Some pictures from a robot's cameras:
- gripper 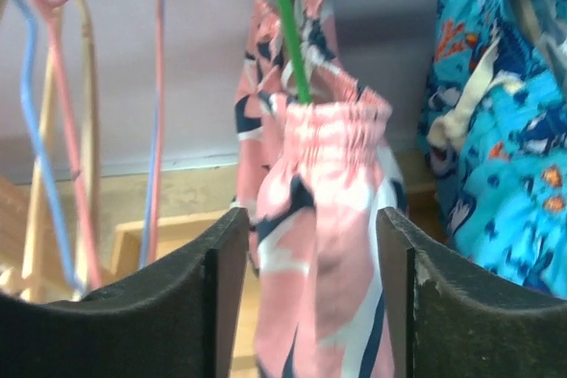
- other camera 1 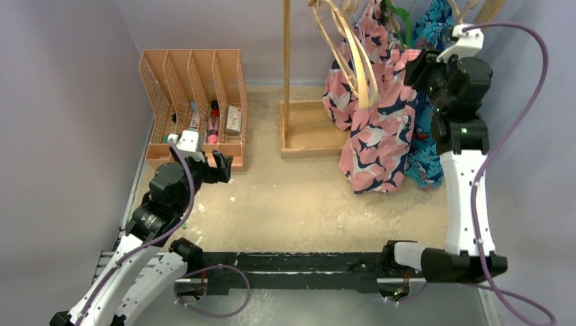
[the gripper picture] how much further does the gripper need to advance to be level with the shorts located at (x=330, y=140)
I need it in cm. 3.4
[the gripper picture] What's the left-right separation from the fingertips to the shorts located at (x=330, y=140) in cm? 0.7 to the right
